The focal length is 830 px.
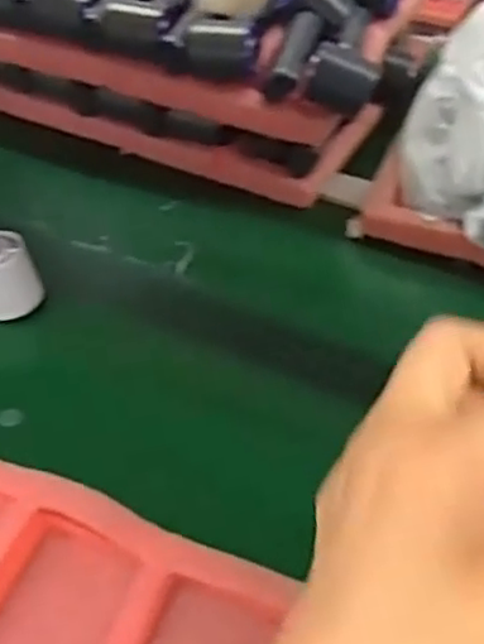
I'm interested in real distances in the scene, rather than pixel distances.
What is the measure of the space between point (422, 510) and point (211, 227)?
0.567 metres

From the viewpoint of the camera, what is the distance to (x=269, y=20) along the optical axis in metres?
0.789

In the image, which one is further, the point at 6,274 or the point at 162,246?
the point at 162,246

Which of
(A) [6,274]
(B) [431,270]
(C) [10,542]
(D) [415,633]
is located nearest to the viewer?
(D) [415,633]

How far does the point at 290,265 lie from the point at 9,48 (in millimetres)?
377

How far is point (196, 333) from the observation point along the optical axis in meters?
0.709

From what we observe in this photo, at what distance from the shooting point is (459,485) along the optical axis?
0.224 metres

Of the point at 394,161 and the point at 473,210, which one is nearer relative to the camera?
the point at 473,210

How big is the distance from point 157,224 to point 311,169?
0.154m

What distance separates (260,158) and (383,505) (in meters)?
0.625

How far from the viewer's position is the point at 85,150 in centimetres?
89.3

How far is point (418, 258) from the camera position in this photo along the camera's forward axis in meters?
0.758

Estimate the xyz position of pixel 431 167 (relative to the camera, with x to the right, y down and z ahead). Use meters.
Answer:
(0.167, -0.138, 0.748)

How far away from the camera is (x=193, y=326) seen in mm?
709

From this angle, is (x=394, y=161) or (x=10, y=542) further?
(x=394, y=161)

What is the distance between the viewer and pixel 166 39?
75.5 centimetres

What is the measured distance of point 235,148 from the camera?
2.712 feet

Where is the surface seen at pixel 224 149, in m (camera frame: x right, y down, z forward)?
(-0.018, -0.175, 0.834)

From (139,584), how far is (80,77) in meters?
0.529

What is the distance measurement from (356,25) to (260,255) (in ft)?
0.779

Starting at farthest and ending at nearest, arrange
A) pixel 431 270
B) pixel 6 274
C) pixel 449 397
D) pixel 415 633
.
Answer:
pixel 431 270, pixel 6 274, pixel 449 397, pixel 415 633

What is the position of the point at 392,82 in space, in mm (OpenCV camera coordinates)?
(153, -246, 859)

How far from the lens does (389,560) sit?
8.77 inches
